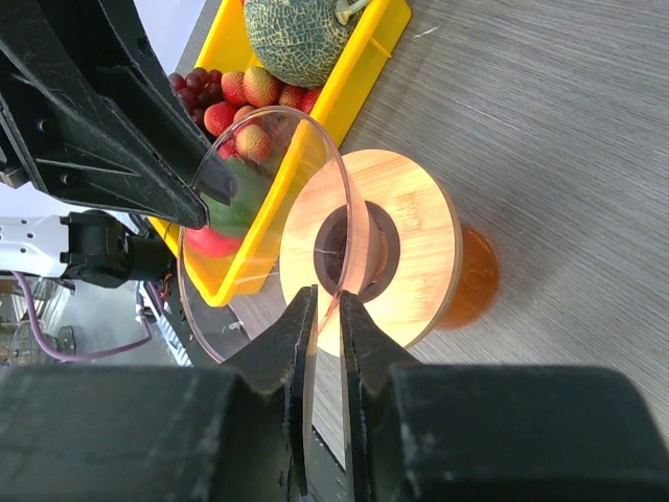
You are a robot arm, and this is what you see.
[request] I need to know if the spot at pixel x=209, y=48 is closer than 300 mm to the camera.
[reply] no
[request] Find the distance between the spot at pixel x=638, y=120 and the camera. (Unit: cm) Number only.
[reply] 27.4
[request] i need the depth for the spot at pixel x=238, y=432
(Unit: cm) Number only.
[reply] 4.3
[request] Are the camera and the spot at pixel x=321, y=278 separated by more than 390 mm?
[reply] no
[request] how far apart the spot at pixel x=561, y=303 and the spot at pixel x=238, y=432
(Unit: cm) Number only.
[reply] 30.0
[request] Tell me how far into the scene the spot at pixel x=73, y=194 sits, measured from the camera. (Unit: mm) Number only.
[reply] 205
